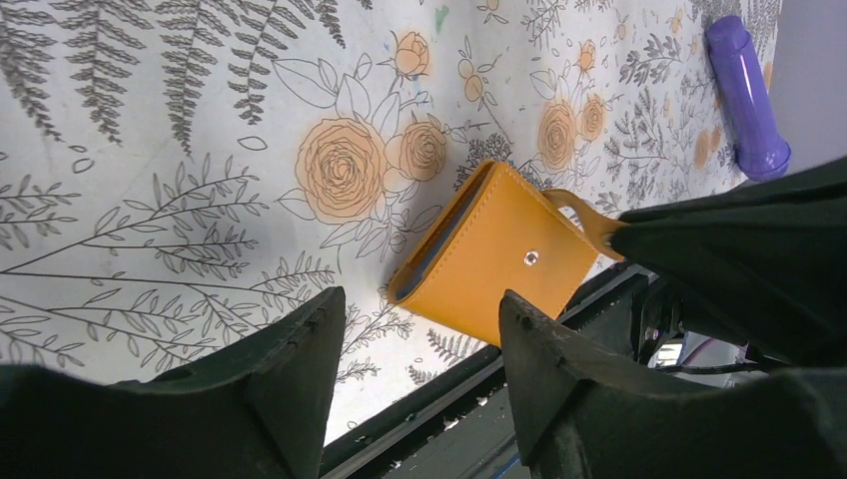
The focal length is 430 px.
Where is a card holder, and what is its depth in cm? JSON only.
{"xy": [489, 263], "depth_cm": 19.2}
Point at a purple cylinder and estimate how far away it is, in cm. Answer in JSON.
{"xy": [743, 95], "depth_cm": 40.9}
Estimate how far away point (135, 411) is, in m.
0.045
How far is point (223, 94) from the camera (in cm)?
13.3
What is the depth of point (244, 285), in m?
0.148
